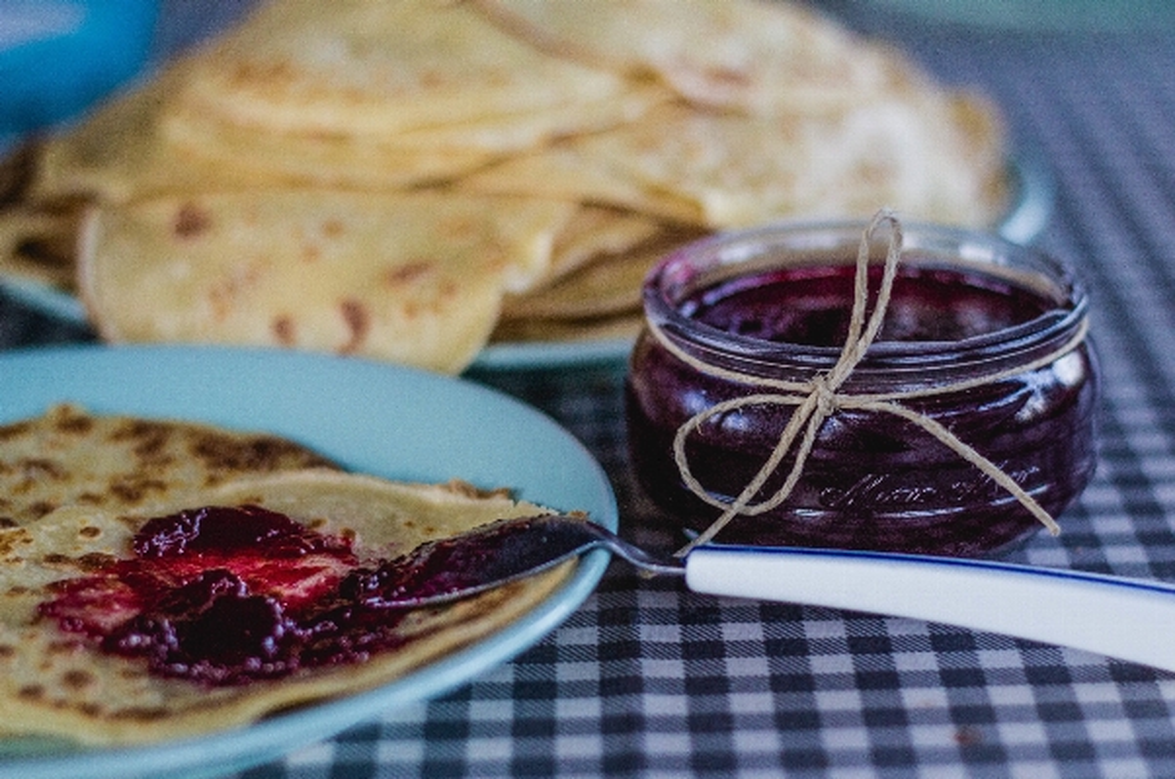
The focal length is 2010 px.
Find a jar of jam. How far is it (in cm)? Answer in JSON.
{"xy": [920, 364], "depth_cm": 34.3}
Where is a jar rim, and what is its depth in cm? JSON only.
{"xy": [846, 237], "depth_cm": 40.1}
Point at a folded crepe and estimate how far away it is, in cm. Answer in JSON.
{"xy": [315, 268], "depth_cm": 46.4}
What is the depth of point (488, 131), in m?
0.48
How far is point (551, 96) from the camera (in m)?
0.48
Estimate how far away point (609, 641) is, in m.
0.36
